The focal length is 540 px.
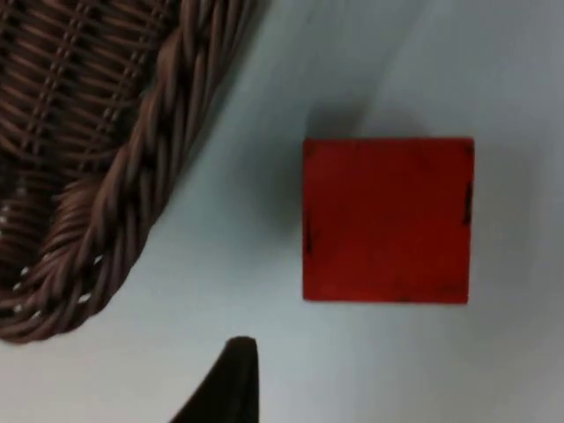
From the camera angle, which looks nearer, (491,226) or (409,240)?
(409,240)

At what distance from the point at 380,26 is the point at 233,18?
7.5 cm

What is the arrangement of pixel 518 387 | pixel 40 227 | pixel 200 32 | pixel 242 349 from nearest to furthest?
pixel 242 349 → pixel 200 32 → pixel 40 227 → pixel 518 387

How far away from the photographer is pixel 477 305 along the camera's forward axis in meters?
0.211

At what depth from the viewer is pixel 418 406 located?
218 millimetres

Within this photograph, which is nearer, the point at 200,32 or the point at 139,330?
the point at 200,32

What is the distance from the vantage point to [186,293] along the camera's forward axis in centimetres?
21.7

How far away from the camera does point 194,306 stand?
0.713 ft

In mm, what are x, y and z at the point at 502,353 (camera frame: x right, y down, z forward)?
(87, 50, 213)

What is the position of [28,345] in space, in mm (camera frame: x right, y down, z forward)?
(-104, 49, 224)

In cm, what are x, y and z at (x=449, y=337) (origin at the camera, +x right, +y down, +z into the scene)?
(6.7, 4.3, 21.3)

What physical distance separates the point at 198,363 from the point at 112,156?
0.293 ft

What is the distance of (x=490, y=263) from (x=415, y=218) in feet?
0.217

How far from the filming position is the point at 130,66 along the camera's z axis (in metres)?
0.193

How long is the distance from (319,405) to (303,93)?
0.125 meters

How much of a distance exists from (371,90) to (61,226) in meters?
0.120

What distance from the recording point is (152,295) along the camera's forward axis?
218 millimetres

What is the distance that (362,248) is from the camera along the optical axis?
0.528 feet

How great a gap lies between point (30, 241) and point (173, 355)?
0.072 meters

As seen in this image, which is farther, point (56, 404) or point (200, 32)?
point (56, 404)

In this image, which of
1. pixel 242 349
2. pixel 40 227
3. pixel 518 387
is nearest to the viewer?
pixel 242 349

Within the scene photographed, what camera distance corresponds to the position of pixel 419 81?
20.0 cm

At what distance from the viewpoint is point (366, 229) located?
0.160 meters
